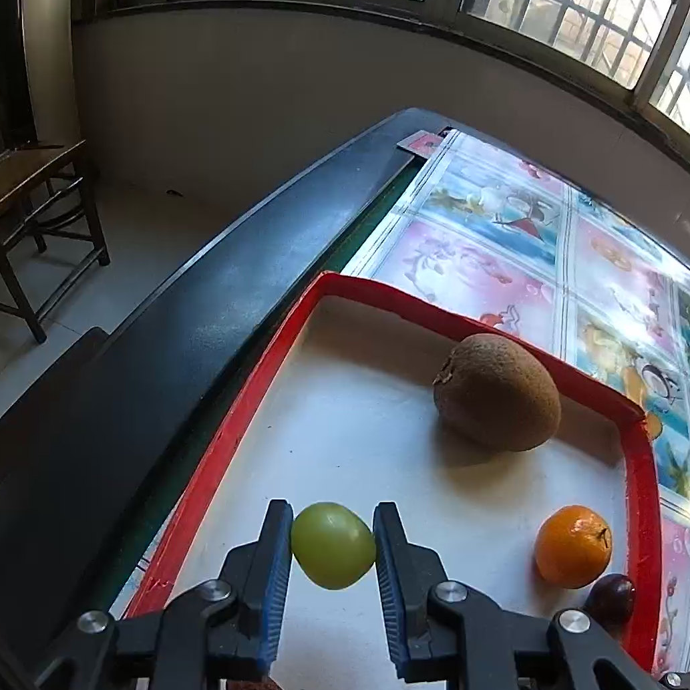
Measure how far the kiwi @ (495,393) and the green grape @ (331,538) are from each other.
around 9.5 cm
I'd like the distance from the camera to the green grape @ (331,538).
around 10.9 cm
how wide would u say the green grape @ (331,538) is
around 2.6 cm
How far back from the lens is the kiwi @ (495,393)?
around 16.1 cm
